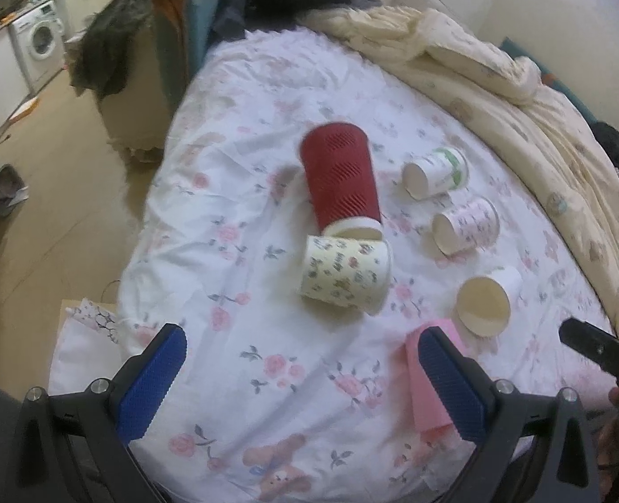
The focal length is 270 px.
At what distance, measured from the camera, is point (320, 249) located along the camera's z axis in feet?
0.717

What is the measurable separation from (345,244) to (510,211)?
1.197ft

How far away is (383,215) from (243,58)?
0.410 metres

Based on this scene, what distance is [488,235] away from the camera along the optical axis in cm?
28.3

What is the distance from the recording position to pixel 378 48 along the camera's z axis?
52.8 cm

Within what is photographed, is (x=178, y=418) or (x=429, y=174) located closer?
(x=178, y=418)

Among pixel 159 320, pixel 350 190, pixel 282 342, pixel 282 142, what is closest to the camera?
pixel 159 320

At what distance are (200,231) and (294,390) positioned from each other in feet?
0.525

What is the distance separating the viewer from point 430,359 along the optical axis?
9.8cm

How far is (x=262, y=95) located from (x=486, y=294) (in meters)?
0.440

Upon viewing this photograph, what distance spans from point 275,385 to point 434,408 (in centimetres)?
13.5

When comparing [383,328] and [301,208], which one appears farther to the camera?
[301,208]

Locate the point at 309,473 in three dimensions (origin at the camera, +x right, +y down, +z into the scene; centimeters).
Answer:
(0.2, 17.6, 16.5)

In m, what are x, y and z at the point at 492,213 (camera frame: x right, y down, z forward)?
(0.224, -0.046, 0.278)

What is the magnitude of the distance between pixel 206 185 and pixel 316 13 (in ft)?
2.580

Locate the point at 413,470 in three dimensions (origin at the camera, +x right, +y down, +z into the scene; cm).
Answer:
(9.3, 19.3, 17.1)

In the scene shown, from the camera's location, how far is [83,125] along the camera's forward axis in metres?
0.933

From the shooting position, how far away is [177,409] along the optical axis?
161mm

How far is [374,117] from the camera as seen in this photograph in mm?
432

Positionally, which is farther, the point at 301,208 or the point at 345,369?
the point at 301,208

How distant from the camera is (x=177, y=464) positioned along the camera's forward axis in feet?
0.457

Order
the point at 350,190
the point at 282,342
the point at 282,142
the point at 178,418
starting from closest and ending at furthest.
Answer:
the point at 178,418, the point at 282,342, the point at 350,190, the point at 282,142

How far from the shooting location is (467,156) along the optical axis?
0.432m
